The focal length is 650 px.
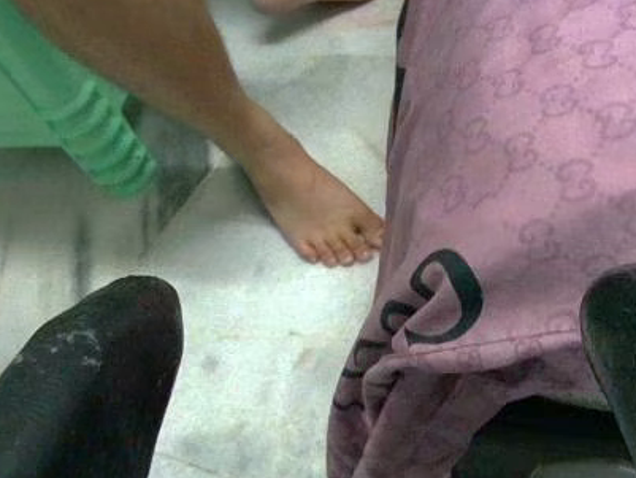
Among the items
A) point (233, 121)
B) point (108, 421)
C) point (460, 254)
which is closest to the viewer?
point (108, 421)

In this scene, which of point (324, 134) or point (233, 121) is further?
point (324, 134)

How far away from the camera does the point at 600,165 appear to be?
20.7 cm

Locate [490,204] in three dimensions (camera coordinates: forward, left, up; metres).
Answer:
(0.230, -0.062, 0.012)

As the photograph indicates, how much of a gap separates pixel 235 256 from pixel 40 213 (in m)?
0.323

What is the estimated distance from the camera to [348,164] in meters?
0.823

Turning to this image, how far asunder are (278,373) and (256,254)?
161 millimetres

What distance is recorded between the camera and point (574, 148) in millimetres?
214

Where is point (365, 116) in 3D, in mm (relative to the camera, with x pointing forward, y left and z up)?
(859, -62, 161)

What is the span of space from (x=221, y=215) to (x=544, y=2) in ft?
2.035

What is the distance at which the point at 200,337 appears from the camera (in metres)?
0.750

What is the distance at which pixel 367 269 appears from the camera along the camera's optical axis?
741mm

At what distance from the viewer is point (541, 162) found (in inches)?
8.65

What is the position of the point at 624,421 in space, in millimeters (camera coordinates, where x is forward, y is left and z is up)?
(88, -43, -26)

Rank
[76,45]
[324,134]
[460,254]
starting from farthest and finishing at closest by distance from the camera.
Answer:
[324,134] → [76,45] → [460,254]

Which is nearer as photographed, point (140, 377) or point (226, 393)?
point (140, 377)

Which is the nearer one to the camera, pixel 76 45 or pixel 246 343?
pixel 76 45

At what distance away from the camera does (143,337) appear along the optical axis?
8.4cm

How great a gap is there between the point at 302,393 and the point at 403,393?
1.307 feet

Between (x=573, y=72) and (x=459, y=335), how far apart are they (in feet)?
0.344

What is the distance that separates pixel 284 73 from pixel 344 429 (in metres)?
0.644

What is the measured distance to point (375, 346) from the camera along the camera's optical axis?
0.309 m

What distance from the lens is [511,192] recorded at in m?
0.224
